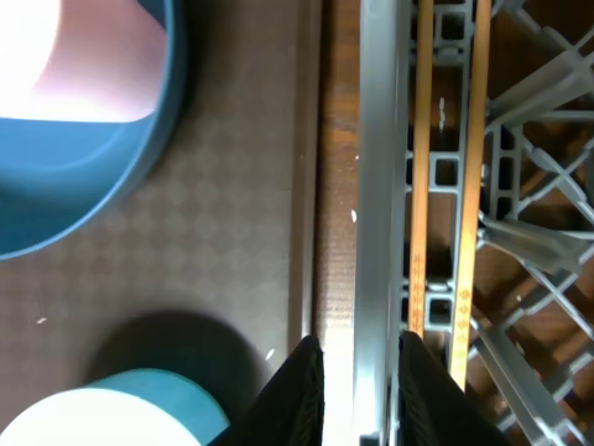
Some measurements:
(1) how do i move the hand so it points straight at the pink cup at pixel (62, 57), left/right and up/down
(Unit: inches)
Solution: Go 3.8 inches left and 2.6 inches up.
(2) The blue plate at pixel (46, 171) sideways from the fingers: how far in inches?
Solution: Roughly 6.8 inches left for the blue plate at pixel (46, 171).
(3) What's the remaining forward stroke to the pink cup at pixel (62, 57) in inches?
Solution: 2.8 inches or so.
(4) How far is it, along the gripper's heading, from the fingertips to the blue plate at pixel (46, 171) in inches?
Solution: Approx. 5.6 inches.
